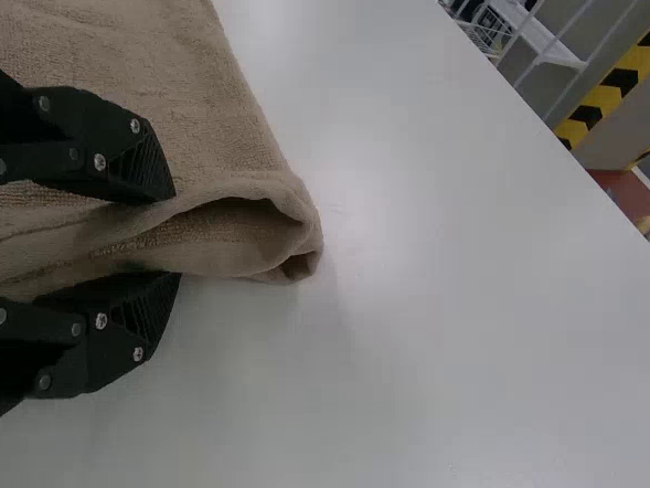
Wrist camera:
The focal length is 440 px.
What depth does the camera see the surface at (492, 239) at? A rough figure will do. 12 in.
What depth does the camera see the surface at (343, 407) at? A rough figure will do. 7 in.
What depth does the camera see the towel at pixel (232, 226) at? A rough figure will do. 8 in.
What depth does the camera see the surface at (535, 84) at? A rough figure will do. 82 in.
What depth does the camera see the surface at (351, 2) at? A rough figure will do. 19 in.
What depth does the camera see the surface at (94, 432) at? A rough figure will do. 6 in.
